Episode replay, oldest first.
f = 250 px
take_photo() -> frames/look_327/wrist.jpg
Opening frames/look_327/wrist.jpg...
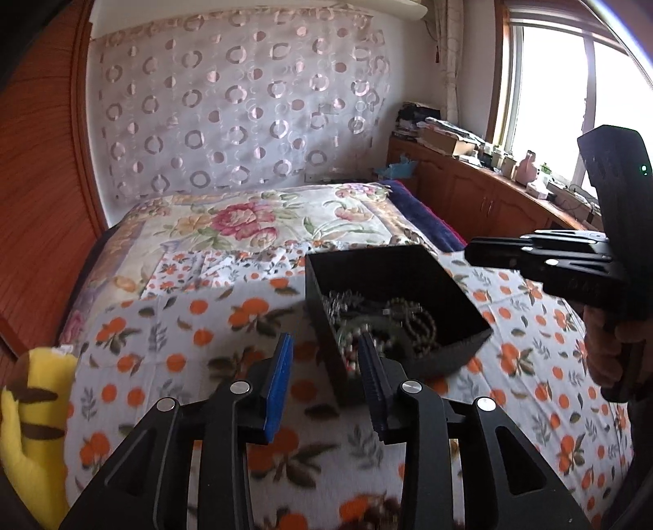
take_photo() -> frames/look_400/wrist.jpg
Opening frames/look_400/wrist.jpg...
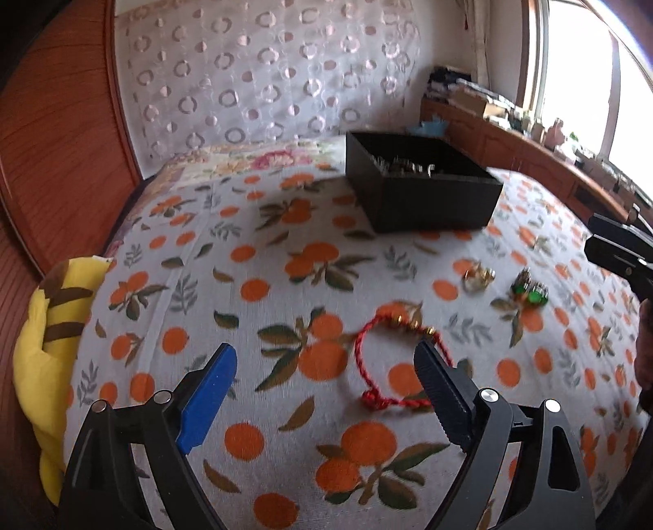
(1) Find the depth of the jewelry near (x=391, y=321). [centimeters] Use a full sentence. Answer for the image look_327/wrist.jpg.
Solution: The z-distance from the camera to the jewelry near (x=391, y=321) is 22.4 centimeters.
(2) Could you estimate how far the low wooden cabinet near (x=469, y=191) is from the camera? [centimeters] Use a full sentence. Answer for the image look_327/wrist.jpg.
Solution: The low wooden cabinet near (x=469, y=191) appears at a camera distance of 134.2 centimeters.
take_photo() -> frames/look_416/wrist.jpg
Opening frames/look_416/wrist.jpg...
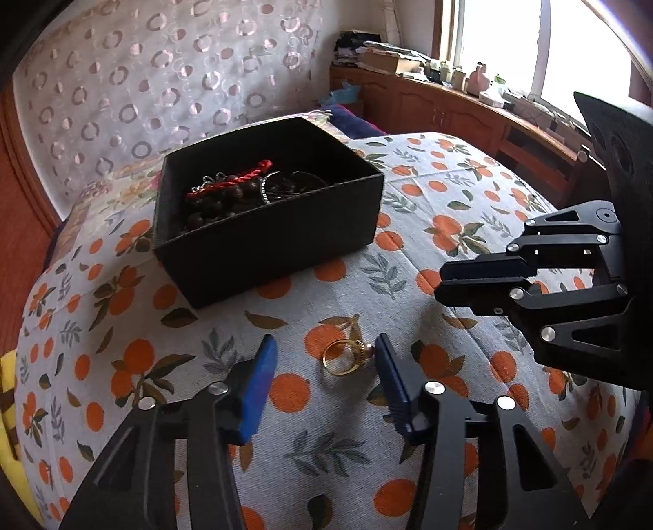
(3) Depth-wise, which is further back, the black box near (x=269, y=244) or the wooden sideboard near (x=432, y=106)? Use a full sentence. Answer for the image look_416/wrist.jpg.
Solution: Given the black box near (x=269, y=244) and the wooden sideboard near (x=432, y=106), the farther one from the lens is the wooden sideboard.
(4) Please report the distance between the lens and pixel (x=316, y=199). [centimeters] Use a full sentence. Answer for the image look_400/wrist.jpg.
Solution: The camera is separated from pixel (x=316, y=199) by 24.9 centimeters.
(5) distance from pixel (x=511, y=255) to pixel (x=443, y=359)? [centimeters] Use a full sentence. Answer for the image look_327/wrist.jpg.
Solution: distance from pixel (x=511, y=255) to pixel (x=443, y=359) is roughly 8.8 centimeters
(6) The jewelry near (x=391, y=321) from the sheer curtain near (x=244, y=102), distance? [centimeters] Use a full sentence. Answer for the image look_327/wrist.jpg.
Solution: Taking depth into account, the jewelry near (x=391, y=321) and the sheer curtain near (x=244, y=102) are 186.2 centimeters apart.
